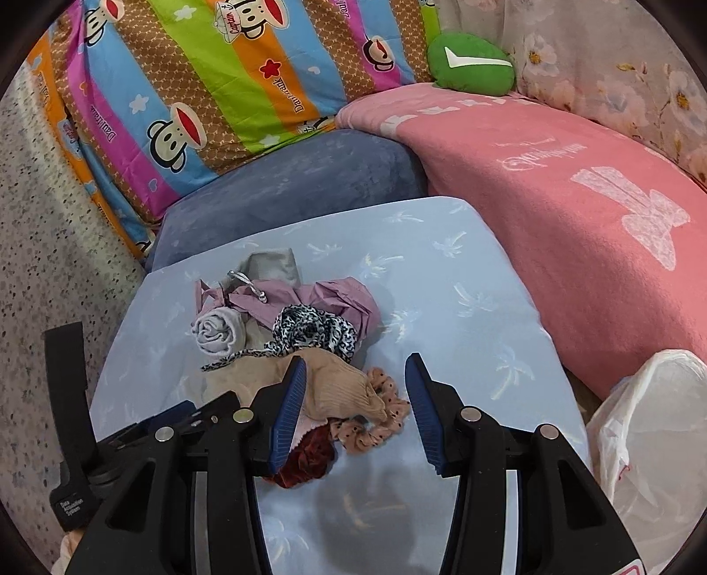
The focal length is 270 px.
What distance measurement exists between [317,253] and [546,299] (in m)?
0.36

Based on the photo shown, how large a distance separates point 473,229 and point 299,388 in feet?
1.03

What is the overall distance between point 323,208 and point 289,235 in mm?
219

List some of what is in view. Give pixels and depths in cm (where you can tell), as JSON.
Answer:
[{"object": "white-lined basket", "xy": [654, 434]}, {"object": "tan sock", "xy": [336, 389], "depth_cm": 17.6}]

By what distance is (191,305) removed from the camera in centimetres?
36.8

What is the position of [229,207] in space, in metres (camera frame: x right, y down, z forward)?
(-0.299, -0.214, 0.574)

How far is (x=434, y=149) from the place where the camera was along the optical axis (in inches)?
19.32

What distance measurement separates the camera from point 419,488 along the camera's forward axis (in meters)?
0.16

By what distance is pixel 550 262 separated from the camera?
333mm

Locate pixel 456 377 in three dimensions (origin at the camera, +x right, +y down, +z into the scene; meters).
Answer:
(0.086, 0.068, 0.216)

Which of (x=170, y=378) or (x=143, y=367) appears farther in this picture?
(x=143, y=367)

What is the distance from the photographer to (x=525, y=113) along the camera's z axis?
0.53 metres

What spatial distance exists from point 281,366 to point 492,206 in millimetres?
420

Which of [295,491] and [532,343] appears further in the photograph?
[532,343]

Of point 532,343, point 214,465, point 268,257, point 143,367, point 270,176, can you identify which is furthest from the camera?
point 270,176

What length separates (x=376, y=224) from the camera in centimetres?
37.9

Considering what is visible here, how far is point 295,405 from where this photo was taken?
0.10 m

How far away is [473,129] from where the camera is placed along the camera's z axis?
0.47 m
